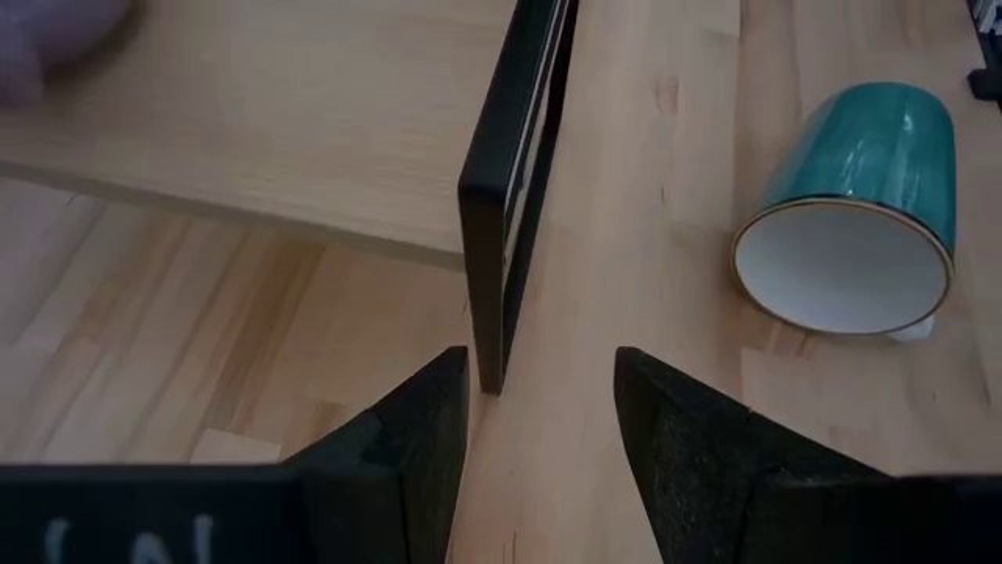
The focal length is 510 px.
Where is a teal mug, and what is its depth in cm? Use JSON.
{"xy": [843, 245], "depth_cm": 24.5}
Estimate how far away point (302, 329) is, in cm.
28.3
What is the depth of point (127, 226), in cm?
30.7
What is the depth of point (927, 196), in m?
0.228
